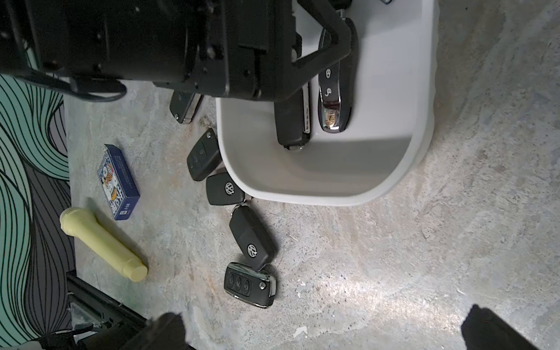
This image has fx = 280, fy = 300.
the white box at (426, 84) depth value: 143 mm
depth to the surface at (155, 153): 437 mm
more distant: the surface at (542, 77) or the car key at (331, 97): the car key at (331, 97)
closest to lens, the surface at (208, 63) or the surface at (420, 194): the surface at (208, 63)
